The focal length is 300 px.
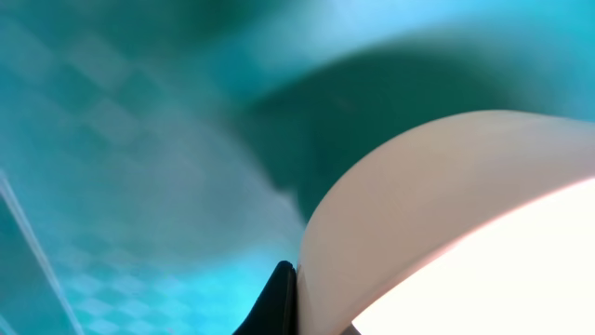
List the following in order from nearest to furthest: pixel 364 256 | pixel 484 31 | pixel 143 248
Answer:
1. pixel 364 256
2. pixel 484 31
3. pixel 143 248

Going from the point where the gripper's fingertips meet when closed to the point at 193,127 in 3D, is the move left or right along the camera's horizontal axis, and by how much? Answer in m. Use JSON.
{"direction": "left", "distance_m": 0.031}

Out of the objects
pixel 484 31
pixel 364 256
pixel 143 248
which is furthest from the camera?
pixel 143 248

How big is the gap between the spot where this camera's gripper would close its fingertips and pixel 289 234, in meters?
0.029

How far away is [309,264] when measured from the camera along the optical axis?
76 millimetres

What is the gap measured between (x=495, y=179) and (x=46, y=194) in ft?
0.433

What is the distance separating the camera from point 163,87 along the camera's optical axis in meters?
0.085

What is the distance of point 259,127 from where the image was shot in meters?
0.095

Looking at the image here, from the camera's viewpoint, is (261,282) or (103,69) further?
(261,282)

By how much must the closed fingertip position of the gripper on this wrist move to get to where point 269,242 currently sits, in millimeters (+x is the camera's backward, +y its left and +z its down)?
(-30, 11, -3)

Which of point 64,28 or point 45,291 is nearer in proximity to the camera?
point 64,28

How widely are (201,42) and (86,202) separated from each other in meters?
0.071

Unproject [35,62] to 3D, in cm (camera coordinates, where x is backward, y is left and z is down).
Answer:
(-7.9, 6.9, -2.8)

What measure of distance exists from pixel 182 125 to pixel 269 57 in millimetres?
34

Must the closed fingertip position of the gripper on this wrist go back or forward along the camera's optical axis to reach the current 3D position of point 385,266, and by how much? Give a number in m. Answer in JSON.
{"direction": "back", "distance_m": 0.039}

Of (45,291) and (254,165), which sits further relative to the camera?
(45,291)

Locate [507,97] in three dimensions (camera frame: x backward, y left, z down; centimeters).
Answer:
(-9.7, -6.8, -2.3)

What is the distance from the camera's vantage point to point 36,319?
13.1cm

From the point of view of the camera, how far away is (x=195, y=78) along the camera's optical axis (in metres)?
0.085

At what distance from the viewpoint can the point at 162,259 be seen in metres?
0.125

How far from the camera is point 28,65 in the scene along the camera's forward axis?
79 mm

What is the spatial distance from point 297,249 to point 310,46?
0.082 meters

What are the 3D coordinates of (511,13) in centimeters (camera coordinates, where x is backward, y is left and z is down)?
(-8.3, -5.9, -4.3)

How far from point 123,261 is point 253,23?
107mm

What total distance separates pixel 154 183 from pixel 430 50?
0.097 m

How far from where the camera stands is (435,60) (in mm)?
88

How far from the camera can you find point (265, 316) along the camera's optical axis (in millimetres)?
61
